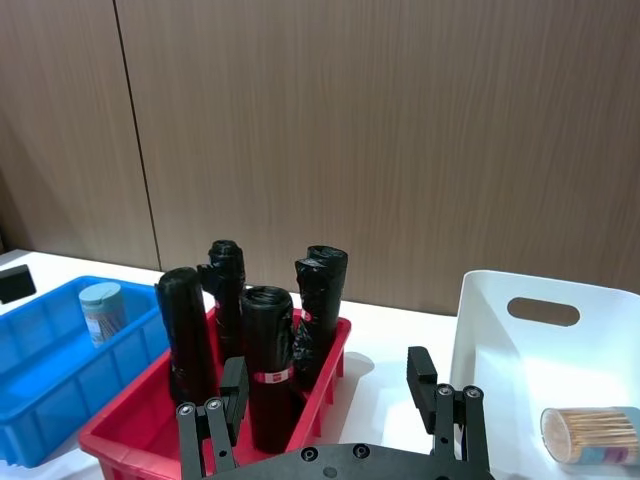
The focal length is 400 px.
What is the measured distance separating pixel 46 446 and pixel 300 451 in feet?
1.281

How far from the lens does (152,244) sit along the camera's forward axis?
0.741 metres

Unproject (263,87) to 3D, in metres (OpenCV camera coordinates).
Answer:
(-0.080, -0.223, 0.572)

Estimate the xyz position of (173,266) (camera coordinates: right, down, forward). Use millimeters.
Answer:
(-275, 49, 746)

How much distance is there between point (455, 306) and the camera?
600 millimetres

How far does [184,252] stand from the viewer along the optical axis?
725 mm

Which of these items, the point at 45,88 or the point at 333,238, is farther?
the point at 45,88

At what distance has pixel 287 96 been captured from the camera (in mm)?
566

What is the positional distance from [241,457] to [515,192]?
0.455m

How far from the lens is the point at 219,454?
121 mm

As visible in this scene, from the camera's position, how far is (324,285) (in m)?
0.419

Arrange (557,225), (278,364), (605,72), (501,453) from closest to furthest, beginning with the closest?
(278,364) → (501,453) → (605,72) → (557,225)

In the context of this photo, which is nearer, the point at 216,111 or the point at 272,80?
the point at 272,80

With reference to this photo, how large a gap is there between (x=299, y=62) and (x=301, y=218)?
228mm

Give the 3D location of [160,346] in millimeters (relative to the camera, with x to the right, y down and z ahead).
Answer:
(-206, 138, 511)

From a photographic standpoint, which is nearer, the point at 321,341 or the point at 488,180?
the point at 321,341

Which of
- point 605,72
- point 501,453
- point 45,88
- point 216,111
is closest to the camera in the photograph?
point 501,453

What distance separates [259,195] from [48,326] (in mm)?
348

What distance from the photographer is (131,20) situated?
59.7 cm

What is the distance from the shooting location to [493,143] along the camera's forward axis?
50.5 cm

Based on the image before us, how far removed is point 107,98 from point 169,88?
126mm

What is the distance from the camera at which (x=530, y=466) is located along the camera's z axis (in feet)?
1.228
